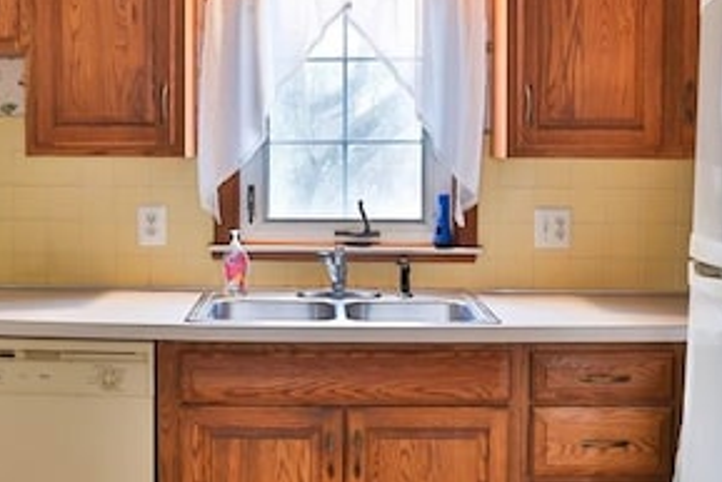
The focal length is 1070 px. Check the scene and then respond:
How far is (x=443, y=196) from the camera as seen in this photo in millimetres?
3342

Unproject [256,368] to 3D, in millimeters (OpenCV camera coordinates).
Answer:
(-271, 328, 2743)

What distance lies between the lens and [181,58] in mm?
3112

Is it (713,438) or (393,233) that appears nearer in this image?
(713,438)

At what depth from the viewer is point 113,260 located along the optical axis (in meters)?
3.30

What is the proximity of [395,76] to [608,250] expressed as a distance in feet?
2.75

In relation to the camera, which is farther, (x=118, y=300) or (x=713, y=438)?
(x=118, y=300)

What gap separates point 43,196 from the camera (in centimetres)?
327

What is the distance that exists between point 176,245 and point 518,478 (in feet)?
4.06

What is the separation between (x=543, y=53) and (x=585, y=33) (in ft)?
0.42

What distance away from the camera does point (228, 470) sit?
277 cm

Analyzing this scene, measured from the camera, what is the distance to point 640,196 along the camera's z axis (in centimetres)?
337

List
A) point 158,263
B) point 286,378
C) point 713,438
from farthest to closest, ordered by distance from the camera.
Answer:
point 158,263 → point 286,378 → point 713,438

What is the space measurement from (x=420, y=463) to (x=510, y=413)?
26cm

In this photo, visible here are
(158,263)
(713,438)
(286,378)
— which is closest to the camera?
(713,438)

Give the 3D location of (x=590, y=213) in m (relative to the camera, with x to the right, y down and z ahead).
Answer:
(0.69, -0.08, 3.38)

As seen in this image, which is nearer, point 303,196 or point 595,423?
point 595,423

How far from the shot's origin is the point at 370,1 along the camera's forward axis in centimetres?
324

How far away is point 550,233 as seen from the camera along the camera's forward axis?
3.38 metres

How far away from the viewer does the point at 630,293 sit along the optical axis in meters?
3.38

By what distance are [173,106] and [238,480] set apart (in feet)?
3.60

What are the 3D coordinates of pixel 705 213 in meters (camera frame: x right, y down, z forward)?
(0.64, -0.05, 2.13)

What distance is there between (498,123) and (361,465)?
1.12 metres
